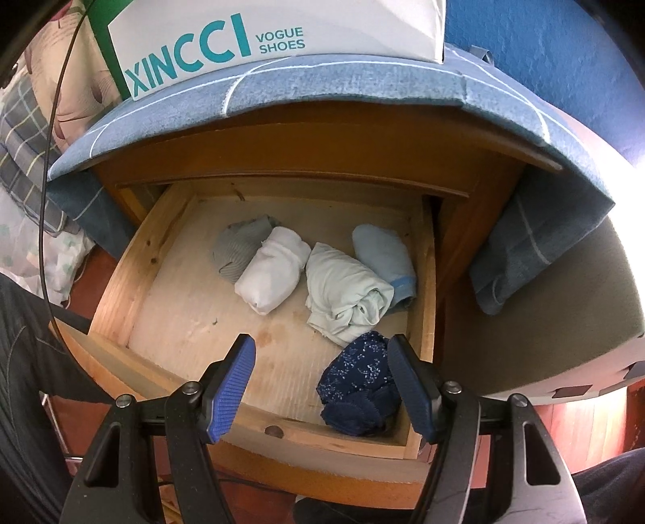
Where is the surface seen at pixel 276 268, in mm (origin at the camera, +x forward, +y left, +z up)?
(242, 46, 6)

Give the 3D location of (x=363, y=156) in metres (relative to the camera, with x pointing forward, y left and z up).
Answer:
(0.151, -0.027, 0.079)

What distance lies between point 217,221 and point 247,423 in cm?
25.5

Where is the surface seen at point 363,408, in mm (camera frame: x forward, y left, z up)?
(178, -32, -108)

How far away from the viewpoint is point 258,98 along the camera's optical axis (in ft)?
0.249

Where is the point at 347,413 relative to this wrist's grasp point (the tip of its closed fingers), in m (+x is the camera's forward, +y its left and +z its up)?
(0.051, -0.019, -0.076)

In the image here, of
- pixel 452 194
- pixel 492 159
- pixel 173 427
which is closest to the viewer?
pixel 173 427

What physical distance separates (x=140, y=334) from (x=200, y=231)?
0.159 metres

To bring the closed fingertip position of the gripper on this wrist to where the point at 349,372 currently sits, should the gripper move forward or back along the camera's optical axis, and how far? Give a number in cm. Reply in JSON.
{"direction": "forward", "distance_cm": 7.4}

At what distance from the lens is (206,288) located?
26.2 cm

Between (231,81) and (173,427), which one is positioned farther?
(231,81)

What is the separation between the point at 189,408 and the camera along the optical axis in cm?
6.1

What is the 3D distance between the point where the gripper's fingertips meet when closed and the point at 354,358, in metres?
0.091

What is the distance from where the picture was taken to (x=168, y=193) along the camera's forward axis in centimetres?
30.1

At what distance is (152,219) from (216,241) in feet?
0.367

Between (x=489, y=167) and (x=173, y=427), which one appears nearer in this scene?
(x=173, y=427)

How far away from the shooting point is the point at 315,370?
0.734 ft

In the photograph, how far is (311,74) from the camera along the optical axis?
73 millimetres

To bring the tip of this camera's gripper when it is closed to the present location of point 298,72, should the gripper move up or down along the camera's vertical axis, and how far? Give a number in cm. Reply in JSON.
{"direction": "up", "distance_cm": 11.7}

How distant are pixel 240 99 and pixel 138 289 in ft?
1.017

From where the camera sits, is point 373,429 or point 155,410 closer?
point 155,410

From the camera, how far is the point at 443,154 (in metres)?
0.132

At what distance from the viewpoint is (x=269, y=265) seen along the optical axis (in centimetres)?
24.0

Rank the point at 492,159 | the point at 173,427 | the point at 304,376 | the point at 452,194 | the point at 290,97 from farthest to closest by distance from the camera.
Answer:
the point at 304,376
the point at 452,194
the point at 492,159
the point at 290,97
the point at 173,427

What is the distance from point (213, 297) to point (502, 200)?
0.287 metres

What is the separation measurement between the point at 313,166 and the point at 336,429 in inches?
8.33

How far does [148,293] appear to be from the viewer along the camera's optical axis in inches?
10.63
